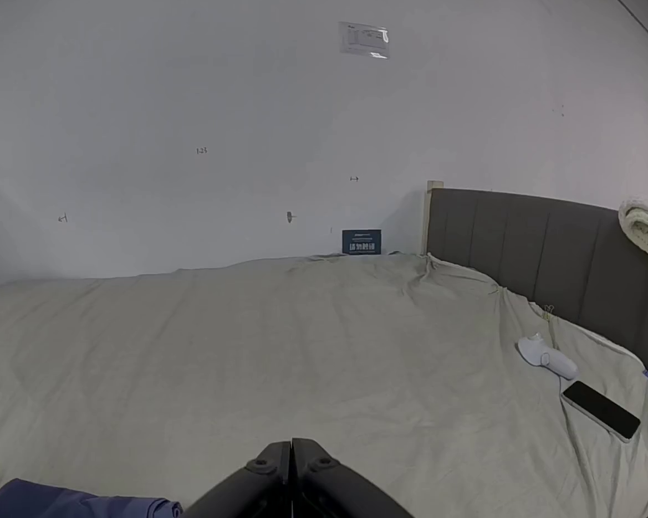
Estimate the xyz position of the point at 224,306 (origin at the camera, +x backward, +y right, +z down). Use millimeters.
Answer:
(-747, -245, 115)

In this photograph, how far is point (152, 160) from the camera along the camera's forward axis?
1.092 metres

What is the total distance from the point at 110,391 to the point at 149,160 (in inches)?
38.98

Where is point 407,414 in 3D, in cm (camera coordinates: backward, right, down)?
(-38.5, 11.8, 20.7)

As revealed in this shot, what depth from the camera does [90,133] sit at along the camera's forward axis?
99.5cm

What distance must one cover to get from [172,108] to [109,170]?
1.157 feet

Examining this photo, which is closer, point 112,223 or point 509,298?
point 509,298

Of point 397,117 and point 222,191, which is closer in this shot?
point 222,191

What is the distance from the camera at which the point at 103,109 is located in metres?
0.990

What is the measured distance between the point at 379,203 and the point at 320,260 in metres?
0.383

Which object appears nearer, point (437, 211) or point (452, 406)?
point (452, 406)

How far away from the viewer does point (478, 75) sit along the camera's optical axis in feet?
4.306

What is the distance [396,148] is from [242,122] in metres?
0.641

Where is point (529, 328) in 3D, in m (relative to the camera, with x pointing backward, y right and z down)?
(-0.593, 0.457, 0.136)

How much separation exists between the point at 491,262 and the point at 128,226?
1.323 metres

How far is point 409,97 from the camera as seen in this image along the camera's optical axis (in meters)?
1.270

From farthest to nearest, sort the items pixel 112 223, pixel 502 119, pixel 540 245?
pixel 502 119 > pixel 112 223 > pixel 540 245

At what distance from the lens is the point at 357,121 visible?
1245 mm

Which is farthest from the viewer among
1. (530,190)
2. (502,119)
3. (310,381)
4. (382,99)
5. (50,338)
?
(530,190)

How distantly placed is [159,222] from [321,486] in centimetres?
127.8

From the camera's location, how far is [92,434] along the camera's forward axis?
292mm

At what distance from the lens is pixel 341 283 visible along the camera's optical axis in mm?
920

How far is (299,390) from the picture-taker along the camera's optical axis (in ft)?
1.416
